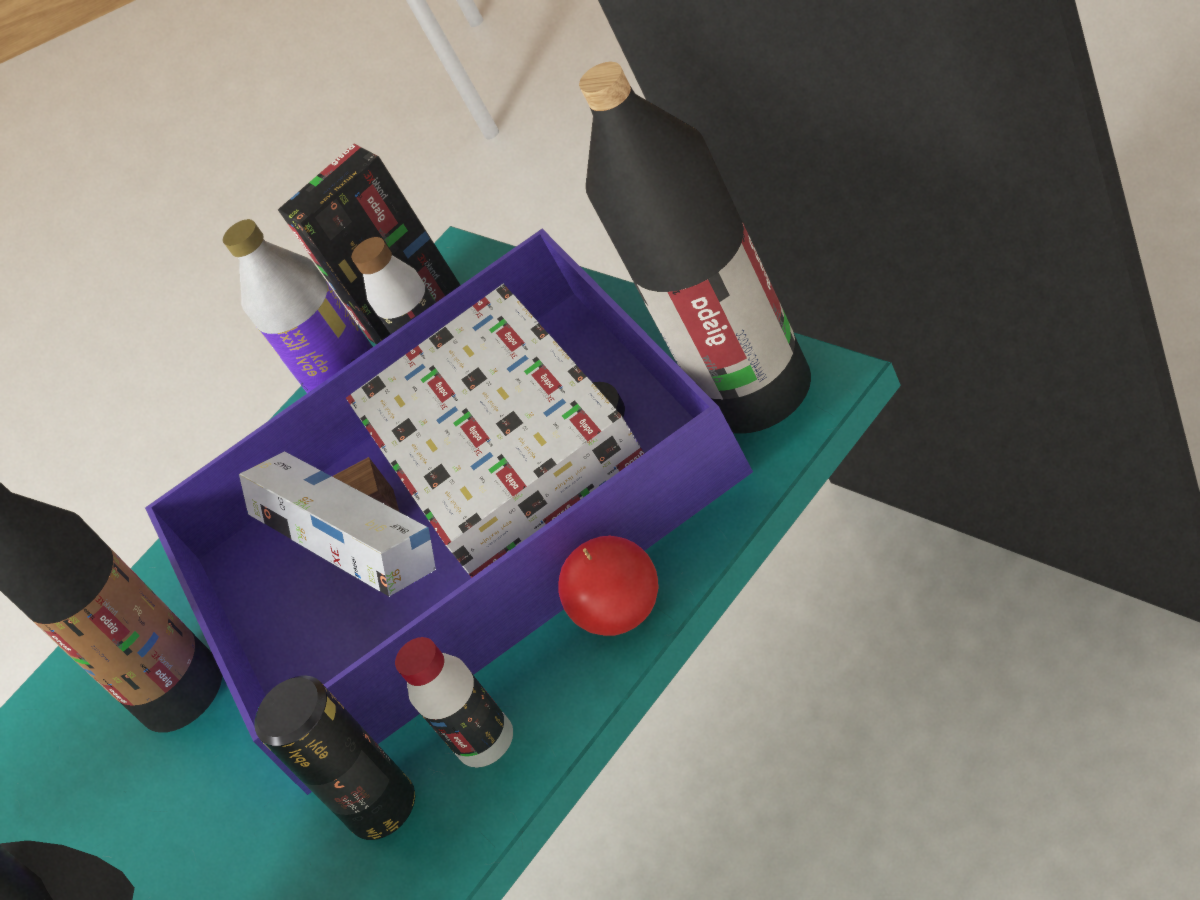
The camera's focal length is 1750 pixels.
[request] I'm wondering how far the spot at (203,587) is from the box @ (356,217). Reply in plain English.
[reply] The vector from the box @ (356,217) to the spot at (203,587) has a length of 0.3 m.
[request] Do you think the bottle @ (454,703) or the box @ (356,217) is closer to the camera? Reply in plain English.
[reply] Between the bottle @ (454,703) and the box @ (356,217), the one more in the foreground is the bottle.
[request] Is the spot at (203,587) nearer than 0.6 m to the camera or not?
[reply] Nope.
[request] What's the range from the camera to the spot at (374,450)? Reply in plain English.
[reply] The camera sees the spot at (374,450) at a depth of 1.5 m.
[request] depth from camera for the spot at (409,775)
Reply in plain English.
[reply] Along the camera's viewing axis, the spot at (409,775) is 1.2 m out.
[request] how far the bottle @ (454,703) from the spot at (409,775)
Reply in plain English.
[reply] distance from the bottle @ (454,703) to the spot at (409,775) is roughly 0.1 m
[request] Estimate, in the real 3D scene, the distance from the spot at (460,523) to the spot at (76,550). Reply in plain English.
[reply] The distance from the spot at (460,523) to the spot at (76,550) is 0.3 m.
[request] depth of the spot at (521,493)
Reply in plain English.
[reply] Relative to the camera, the spot at (521,493) sits at a depth of 1.2 m.
